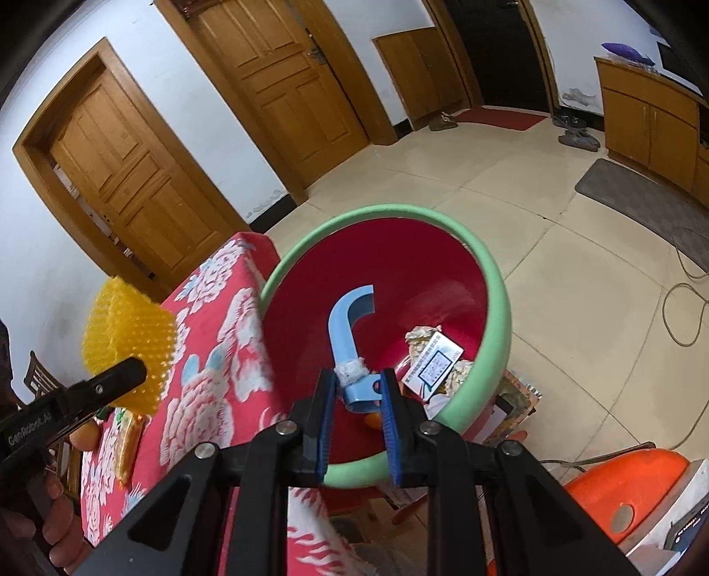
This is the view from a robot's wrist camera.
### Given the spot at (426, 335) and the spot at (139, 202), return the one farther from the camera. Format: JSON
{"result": "spot at (139, 202)"}

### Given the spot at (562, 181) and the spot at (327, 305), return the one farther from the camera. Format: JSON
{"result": "spot at (562, 181)"}

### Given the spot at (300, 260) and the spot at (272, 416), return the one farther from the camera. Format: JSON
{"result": "spot at (300, 260)"}

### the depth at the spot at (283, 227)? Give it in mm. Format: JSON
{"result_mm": 1693}

